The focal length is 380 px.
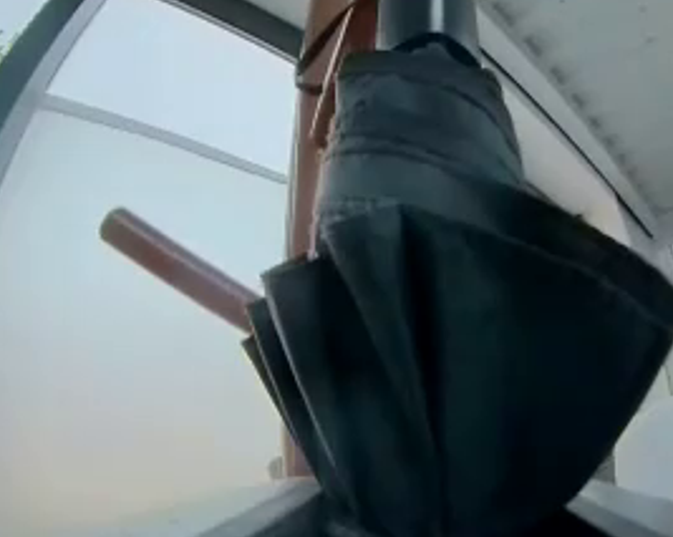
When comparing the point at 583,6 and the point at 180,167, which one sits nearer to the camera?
the point at 180,167

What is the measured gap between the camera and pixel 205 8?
1.050 meters

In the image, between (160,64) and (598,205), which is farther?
(598,205)

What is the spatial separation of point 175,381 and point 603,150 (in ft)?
7.096

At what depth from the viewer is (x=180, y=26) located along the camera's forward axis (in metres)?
1.027

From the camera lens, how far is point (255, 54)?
3.798ft

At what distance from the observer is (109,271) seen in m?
0.707

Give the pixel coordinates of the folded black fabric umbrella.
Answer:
[462, 321]

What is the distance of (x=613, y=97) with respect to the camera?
61.69 inches

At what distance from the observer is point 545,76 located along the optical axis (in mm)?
1379

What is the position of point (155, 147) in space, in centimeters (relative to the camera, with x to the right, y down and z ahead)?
(-42.1, -27.5, 84.7)

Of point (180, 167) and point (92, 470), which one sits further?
point (180, 167)

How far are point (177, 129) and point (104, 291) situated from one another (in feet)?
1.444

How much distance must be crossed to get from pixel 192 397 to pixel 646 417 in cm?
102.1

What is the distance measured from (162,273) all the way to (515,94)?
1612mm

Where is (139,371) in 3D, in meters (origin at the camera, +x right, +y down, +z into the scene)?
(-0.366, 0.184, 0.672)

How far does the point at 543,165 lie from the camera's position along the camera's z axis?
5.640ft

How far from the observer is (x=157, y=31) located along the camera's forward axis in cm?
97.7
